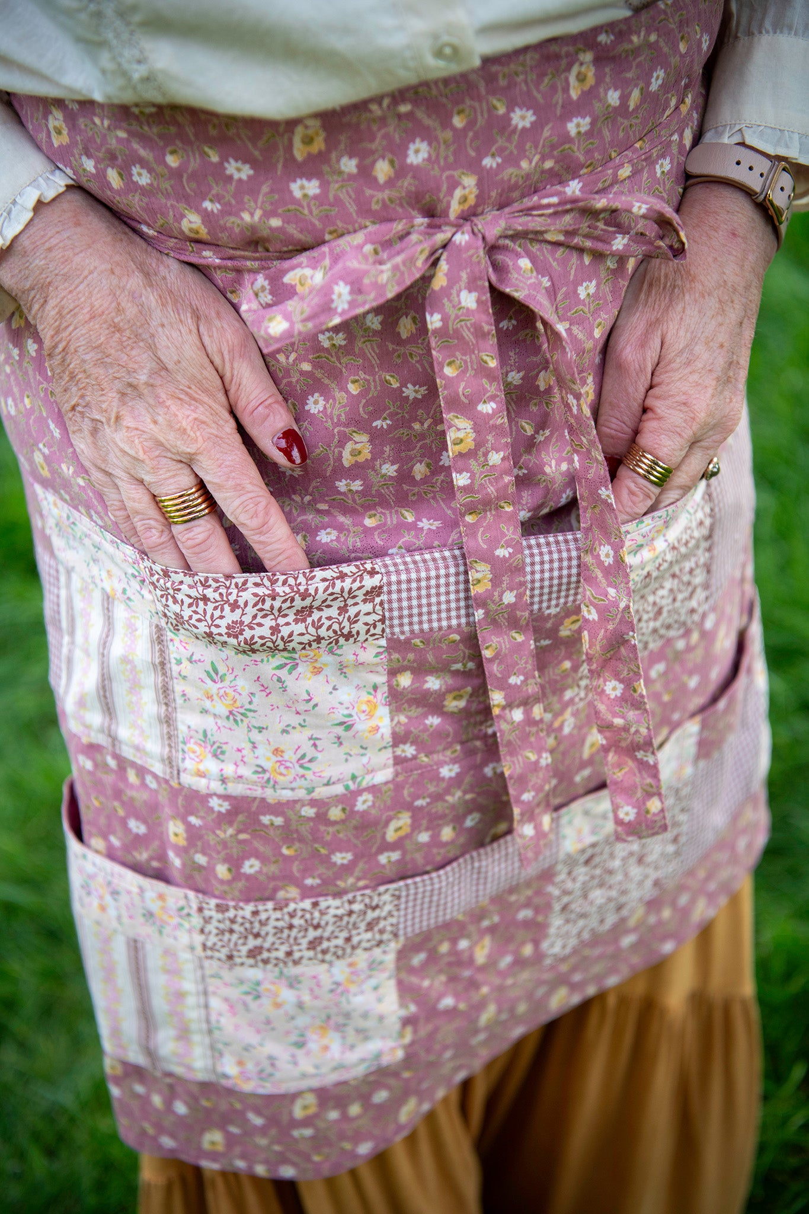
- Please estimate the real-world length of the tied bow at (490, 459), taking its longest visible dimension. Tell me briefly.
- Looks like 27.5 cm.
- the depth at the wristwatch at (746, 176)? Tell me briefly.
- About 61.7 cm from the camera.
